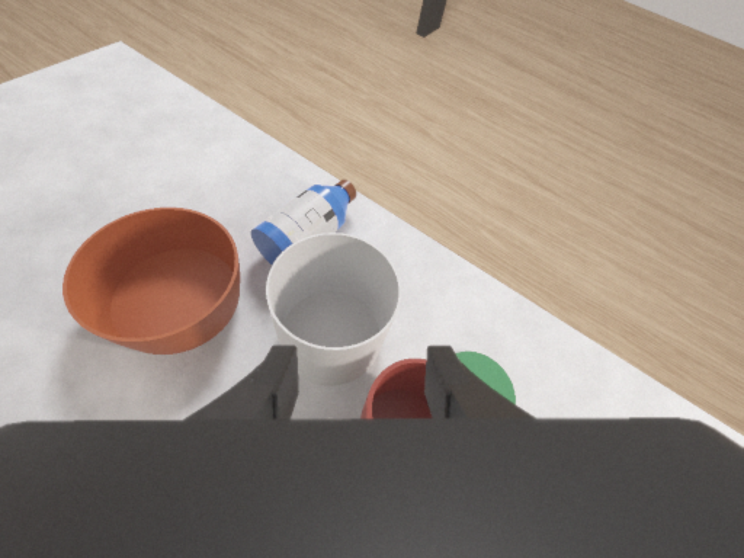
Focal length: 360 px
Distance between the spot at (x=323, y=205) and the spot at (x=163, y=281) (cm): 19.7
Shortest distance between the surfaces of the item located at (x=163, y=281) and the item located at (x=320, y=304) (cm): 4.3
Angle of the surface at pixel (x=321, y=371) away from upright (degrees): 1
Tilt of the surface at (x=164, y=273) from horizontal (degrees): 0
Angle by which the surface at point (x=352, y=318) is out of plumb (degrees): 90
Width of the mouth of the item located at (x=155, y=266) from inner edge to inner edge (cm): 14.5
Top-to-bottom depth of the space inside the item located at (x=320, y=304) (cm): 10.8
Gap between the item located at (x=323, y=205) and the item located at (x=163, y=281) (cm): 2.6
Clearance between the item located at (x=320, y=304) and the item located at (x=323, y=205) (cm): 2.7
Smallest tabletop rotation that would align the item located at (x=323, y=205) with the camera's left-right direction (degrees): 52
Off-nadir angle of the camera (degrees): 32
